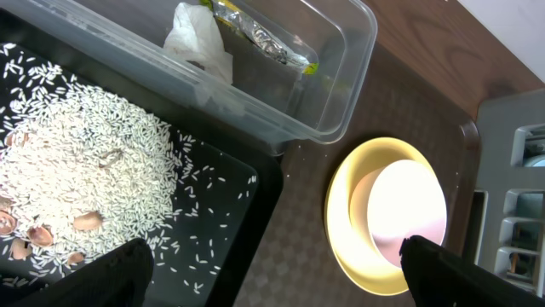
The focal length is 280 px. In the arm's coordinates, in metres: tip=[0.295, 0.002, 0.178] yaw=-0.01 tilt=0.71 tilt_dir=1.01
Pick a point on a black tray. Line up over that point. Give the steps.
Black tray: pixel (239, 162)
Going straight down, the gripper lands at: (193, 212)
Error right in the image ≈ 0.044 m
Error up in the image ≈ 0.049 m
Image right, in the arm's axes = (cos(yaw), sin(yaw)) = (cos(-0.01), sin(-0.01)) = (1.000, -0.010)
Image up, in the arm's axes = (-sin(yaw), cos(yaw)) = (0.010, 1.000)
Move = error right * image right + error up * image up = 0.044 * (1.000, -0.010) + 0.049 * (0.010, 1.000) = (0.044, 0.049) m
Target = tip + move = (0.295, 0.002) + (0.044, 0.049) = (0.339, 0.051) m
Distance to move = sqrt(0.044^2 + 0.049^2) = 0.066 m
Lined up to begin with (within 0.02 m)? 0.066 >= 0.02, so no
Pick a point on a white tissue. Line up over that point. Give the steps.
White tissue: pixel (193, 42)
Going straight down, the gripper lands at: (193, 212)
Error right in the image ≈ -0.012 m
Error up in the image ≈ 0.154 m
Image right, in the arm's axes = (cos(yaw), sin(yaw)) = (cos(-0.01), sin(-0.01)) = (1.000, -0.010)
Image up, in the arm's axes = (-sin(yaw), cos(yaw)) = (0.010, 1.000)
Move = error right * image right + error up * image up = -0.012 * (1.000, -0.010) + 0.154 * (0.010, 1.000) = (-0.010, 0.154) m
Target = tip + move = (0.295, 0.002) + (-0.010, 0.154) = (0.285, 0.156) m
Distance to move = sqrt((-0.010)^2 + 0.154^2) = 0.154 m
Lined up to begin with (within 0.02 m)? 0.154 >= 0.02, so no
